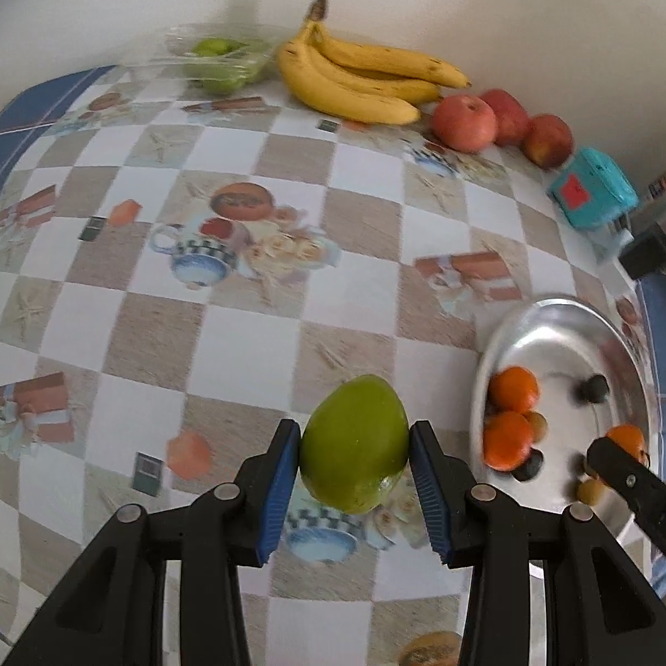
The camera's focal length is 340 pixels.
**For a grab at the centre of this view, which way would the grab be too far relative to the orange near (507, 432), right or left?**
left

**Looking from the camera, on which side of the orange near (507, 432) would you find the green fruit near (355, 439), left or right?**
left

